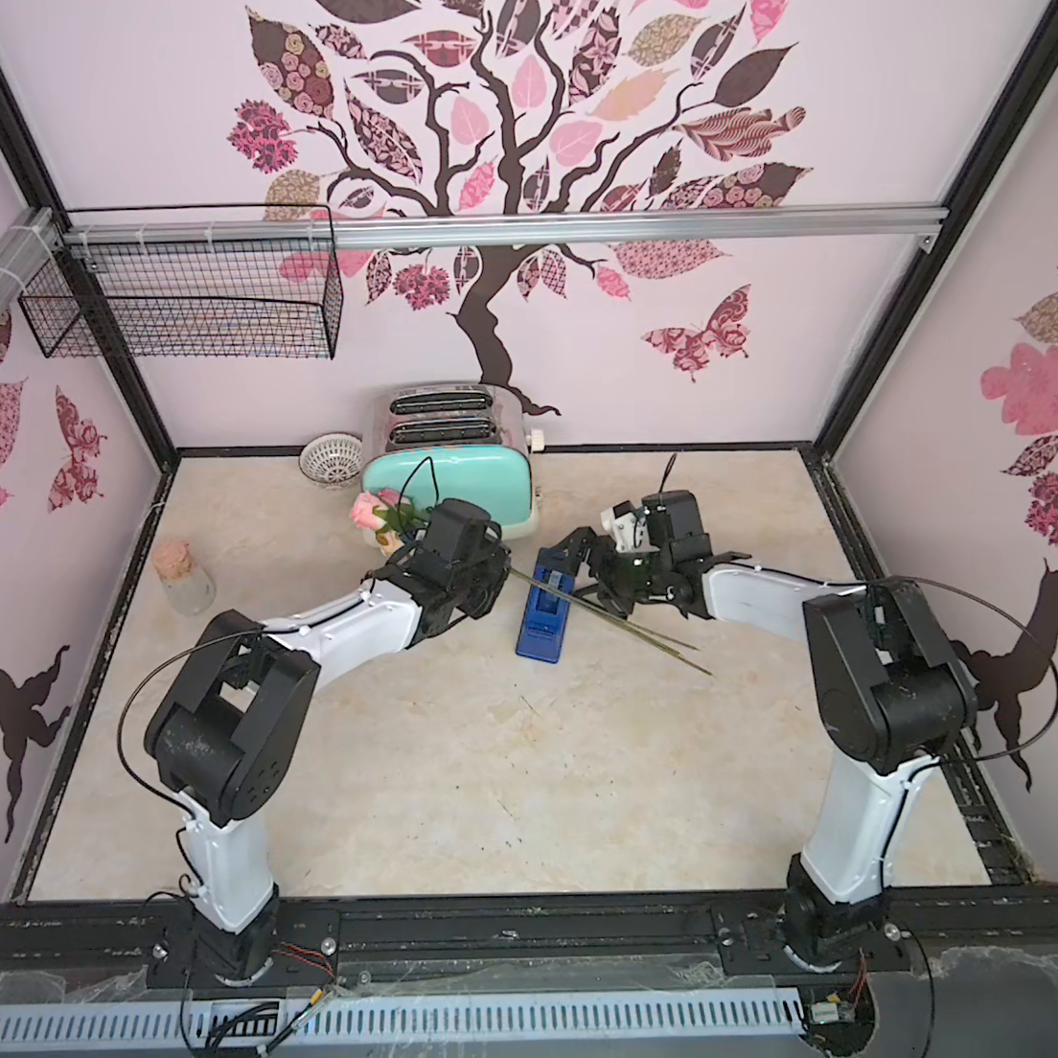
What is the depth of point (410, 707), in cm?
93.3
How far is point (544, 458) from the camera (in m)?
1.24
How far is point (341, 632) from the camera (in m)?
0.58
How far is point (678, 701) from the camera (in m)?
0.94
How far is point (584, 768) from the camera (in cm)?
88.1
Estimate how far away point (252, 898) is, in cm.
63.1
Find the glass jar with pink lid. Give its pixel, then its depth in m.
(190, 586), 0.985 m
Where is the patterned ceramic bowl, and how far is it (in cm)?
(331, 457), 119.2 cm
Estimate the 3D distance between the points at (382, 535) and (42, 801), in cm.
55.8
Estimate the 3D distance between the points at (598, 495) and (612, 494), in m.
0.03
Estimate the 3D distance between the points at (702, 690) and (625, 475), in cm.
40.2
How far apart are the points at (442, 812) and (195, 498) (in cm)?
65.7
